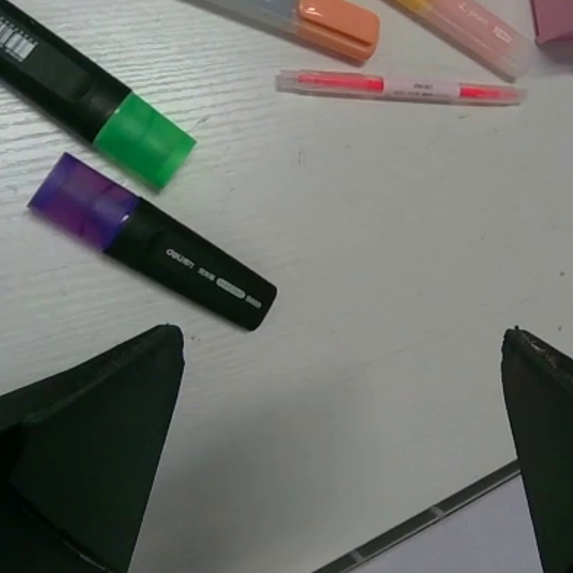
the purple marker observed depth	21.8 cm
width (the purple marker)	2.5 cm
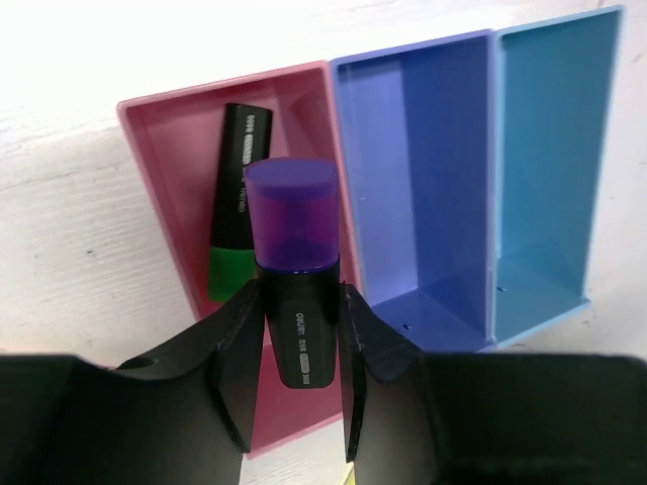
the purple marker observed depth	10.7 cm
